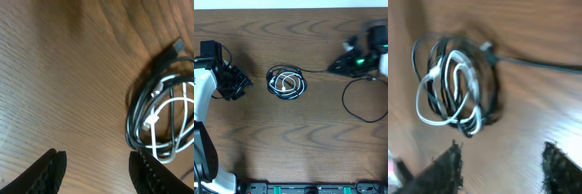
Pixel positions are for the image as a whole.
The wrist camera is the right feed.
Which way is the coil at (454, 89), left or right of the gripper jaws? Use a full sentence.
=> Relative to my fingers, the coil at (454, 89) is on my left.
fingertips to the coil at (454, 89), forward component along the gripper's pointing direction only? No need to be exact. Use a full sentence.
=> The forward distance from the fingertips along the approach axis to the coil at (454, 89) is 0.18 metres.
